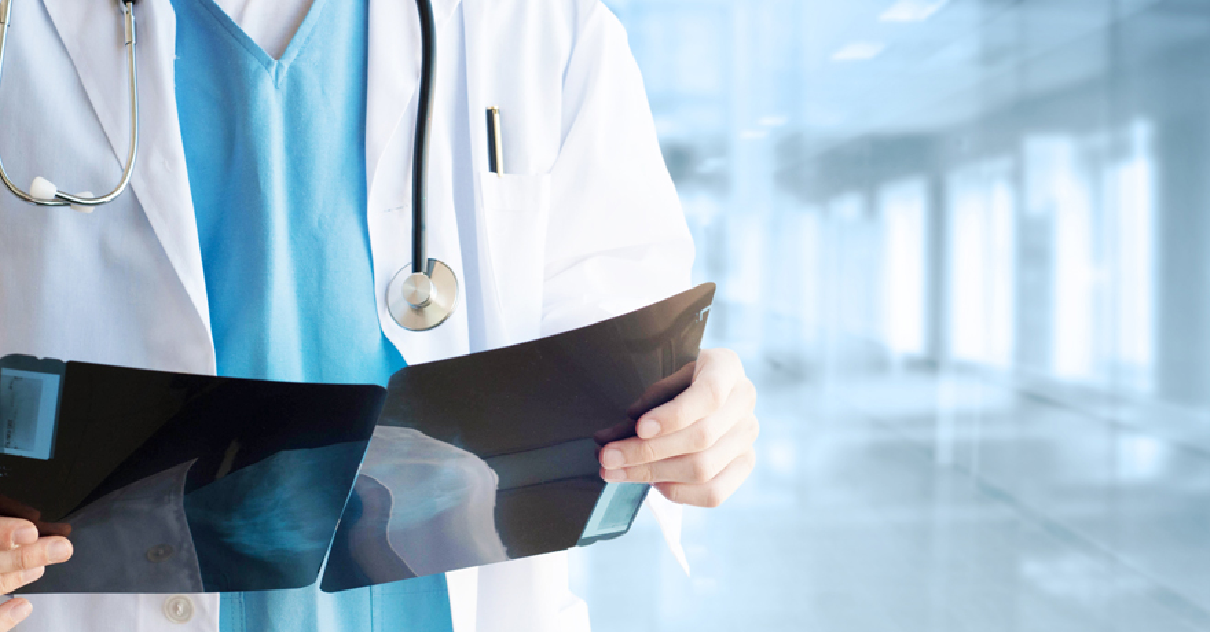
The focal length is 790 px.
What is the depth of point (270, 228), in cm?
47.9
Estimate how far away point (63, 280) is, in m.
0.46
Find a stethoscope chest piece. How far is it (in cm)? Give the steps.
Pixel: (422, 296)
Opposite edges: (391, 316), (455, 276)
Size in pixels = √((455 − 391)² + (316 − 276)²) = 75 px
Actual size ≈ 4.5 cm
Depth = focal length × actual size / size in pixels = 790 × 4.5 / 75 = 47.4 cm
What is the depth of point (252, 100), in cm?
48.7
